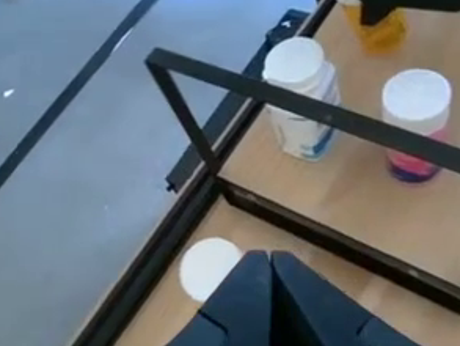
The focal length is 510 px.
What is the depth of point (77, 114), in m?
1.724
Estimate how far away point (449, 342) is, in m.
0.336
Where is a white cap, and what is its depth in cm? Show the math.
Location: (415, 90)
Opposite edges: (382, 102), (449, 102)
Size in pixels = 449 - 382 = 67 px
Actual size ≈ 3.7 cm
Depth = focal length · actual size / size in pixels = 510 · 3.7 / 67 = 28.2 cm
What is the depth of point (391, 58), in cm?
40.9
